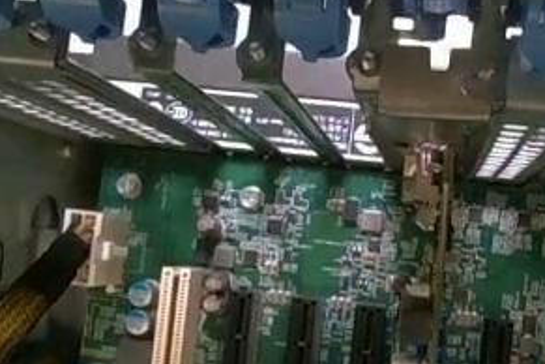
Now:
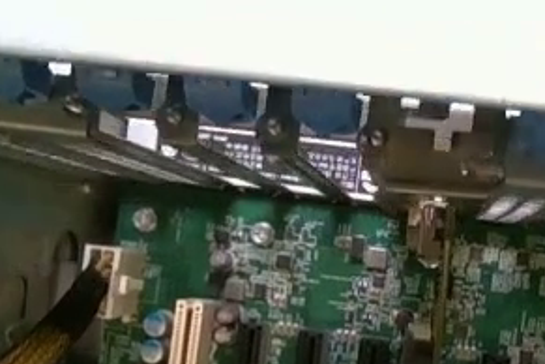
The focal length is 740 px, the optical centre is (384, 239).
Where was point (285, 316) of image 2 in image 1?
[277, 283]
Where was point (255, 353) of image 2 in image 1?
[246, 322]
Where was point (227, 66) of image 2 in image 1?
out of view
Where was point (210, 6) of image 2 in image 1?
out of view
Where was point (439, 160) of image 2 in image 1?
[435, 82]
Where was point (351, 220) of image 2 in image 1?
[344, 183]
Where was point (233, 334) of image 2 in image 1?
[222, 303]
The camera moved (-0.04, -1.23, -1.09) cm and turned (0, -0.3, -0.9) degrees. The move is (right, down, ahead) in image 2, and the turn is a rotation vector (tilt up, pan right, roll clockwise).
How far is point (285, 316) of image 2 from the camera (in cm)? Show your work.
In image 1: (277, 283)
Lens distortion: small
Corrected for the turn = (277, 283) rotated by (0, 0.3, 0.9) degrees = (280, 281)
Disparity in y = 281 − 316 = -35 px
Pixels from centre = 281 − 239 = 42 px
Depth = (focal length × move down − pixels from centre × move ahead) ÷ disparity = (740 × (-1.23) − 42 × (-1.09)) ÷ (-35) = (-910.2 − (-45.78)) ÷ (-35) = -864.42 ÷ (-35) = 24.7 cm
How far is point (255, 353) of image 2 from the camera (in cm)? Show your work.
In image 1: (246, 322)
Lens distortion: small
Corrected for the turn = (246, 322) rotated by (0, 0.3, 0.9) degrees = (249, 320)
Disparity in y = 320 − 353 = -33 px
Pixels from centre = 320 − 239 = 81 px
Depth = (focal length × move down − pixels from centre × move ahead) ÷ disparity = (740 × (-1.23) − 81 × (-1.09)) ÷ (-33) = (-910.2 − (-88.29)) ÷ (-33) = -821.91 ÷ (-33) = 24.9 cm
